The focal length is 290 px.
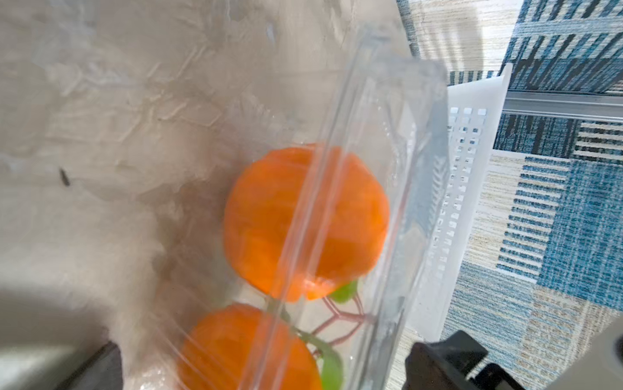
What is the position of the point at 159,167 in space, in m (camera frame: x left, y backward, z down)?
(0.051, -0.090, -0.009)

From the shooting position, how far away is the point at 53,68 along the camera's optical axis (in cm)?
5.9

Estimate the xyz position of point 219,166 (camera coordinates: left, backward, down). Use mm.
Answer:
(39, -116, -11)

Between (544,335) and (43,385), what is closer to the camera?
(43,385)

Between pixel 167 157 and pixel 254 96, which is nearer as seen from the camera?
pixel 167 157

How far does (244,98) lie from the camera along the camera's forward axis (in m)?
0.122

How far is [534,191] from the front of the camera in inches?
23.86

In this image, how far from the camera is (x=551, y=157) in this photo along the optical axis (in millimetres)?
597

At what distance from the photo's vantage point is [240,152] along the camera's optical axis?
0.417ft

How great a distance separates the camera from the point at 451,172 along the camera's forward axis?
386 millimetres

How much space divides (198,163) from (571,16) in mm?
451

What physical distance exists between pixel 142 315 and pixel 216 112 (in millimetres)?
75

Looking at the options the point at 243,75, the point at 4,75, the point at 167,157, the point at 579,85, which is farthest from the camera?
the point at 579,85

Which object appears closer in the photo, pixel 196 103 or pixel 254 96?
pixel 196 103

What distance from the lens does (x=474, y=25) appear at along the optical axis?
399mm

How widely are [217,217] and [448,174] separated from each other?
1.095ft

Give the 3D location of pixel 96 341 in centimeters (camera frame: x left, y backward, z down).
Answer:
(6.8, -8.2, 4.3)

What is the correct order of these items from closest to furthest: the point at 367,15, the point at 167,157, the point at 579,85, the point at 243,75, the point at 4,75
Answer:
the point at 4,75, the point at 167,157, the point at 243,75, the point at 367,15, the point at 579,85

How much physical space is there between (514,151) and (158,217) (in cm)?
68.4

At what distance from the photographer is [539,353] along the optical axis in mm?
598

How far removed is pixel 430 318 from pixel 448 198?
0.147 m

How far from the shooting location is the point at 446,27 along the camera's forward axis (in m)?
0.411
